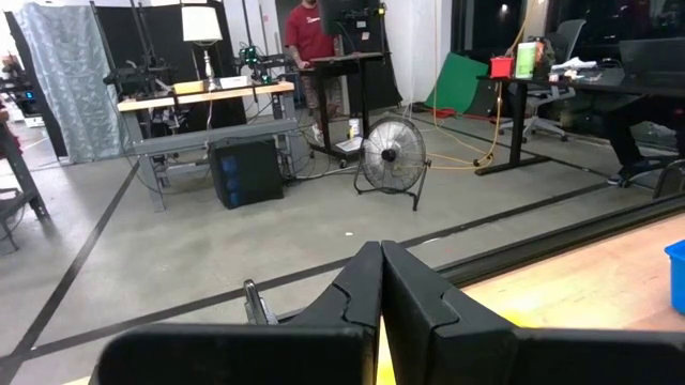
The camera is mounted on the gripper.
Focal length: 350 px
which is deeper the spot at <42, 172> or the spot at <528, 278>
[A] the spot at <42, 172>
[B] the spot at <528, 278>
A
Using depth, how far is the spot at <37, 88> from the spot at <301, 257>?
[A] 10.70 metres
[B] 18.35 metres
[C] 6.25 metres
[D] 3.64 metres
D
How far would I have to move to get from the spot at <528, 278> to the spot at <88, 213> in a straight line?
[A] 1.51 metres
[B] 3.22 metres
B
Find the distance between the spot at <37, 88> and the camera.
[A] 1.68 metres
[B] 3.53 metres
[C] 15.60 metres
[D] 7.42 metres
B
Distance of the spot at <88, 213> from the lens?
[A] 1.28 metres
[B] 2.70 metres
B
